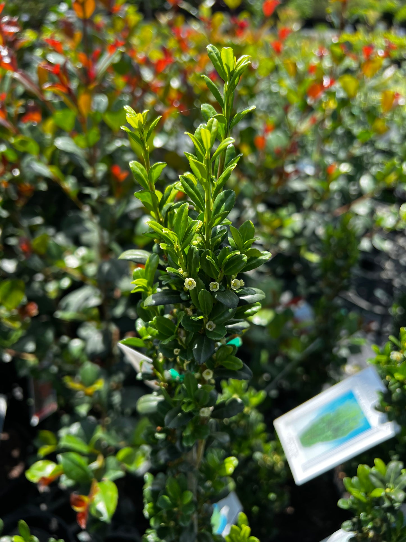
[request] closer to camera: the green leaf seen at [181, 221] or the white plastic plant tag seen at [334, 426]? Answer in a sentence.
[reply] I'd say the green leaf.
[request] I want to know how far the light green new leaf seen at [104, 501] is from the camera. Measure in inches. Answer in a sentence.
[reply] That's 21.0 inches.
[request] Which sits closer to the camera, the glossy dark green leaf seen at [163, 298] or the spot at [24, 363], in this frame? Tell me briefly.
[reply] Closer: the glossy dark green leaf seen at [163, 298]
[request] Depth check: which is nearer the camera, the plant stem seen at [150, 182] or the spot at [337, 332]? Answer in a sentence.
[reply] I'd say the plant stem seen at [150, 182].
[request] Let me know the depth of the spot at [86, 303]. Measure in inches. Answer in a sentence.
[reply] It's about 26.5 inches away.
